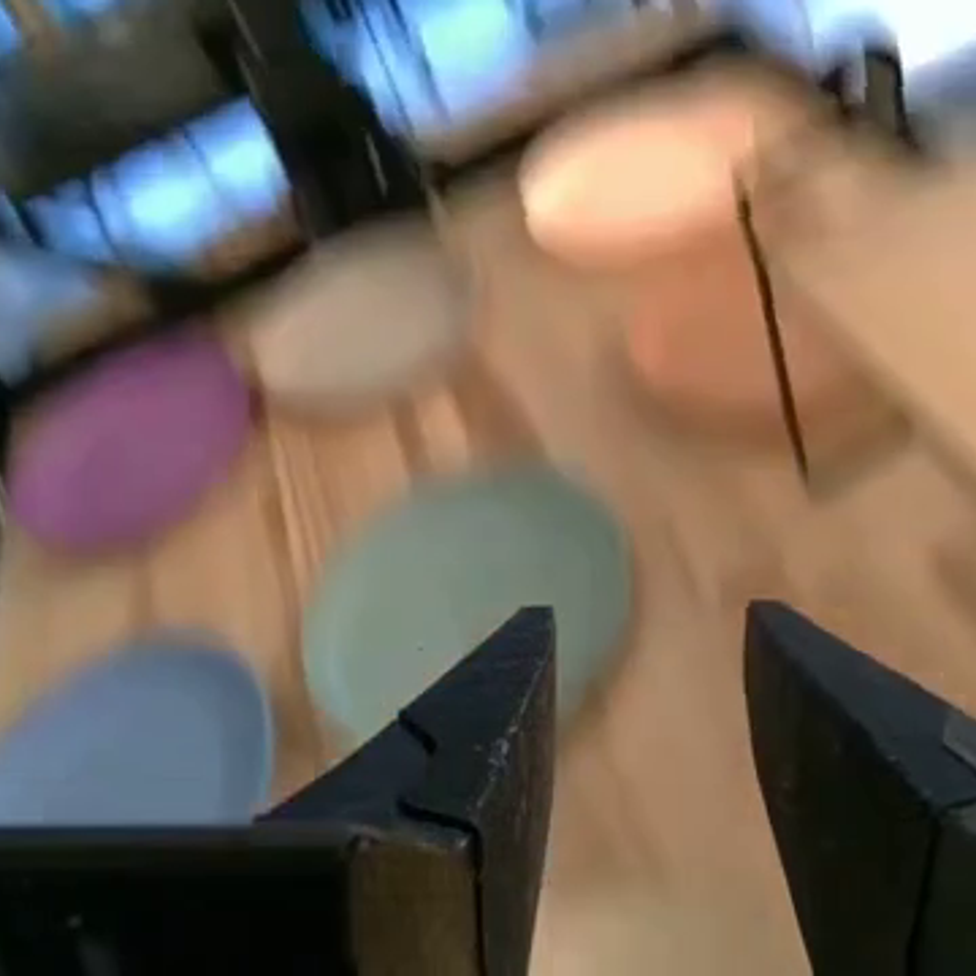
the teal plate near column 494, row 543 approach depth from the fingertips (cm): 37
the teal plate near column 494, row 543 left-right offset from the jaws (cm): 5 left
